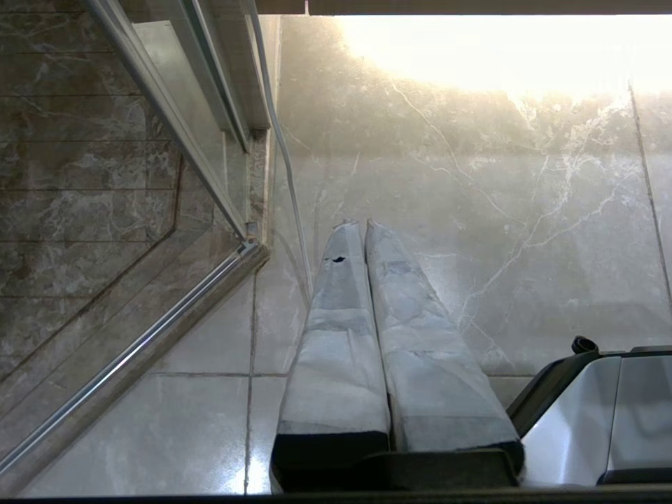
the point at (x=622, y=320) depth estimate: 59.3 cm
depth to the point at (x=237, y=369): 55.0 cm
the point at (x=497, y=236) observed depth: 62.0 cm
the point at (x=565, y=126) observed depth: 67.3 cm
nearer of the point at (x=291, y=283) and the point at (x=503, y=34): the point at (x=291, y=283)
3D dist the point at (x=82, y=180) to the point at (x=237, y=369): 32.8 cm
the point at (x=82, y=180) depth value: 59.5 cm
